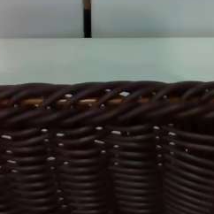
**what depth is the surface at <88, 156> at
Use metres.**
Approximately 0.331 m

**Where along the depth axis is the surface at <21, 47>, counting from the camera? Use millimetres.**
Approximately 492 mm

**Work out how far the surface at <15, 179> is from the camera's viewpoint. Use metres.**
Approximately 0.348 m

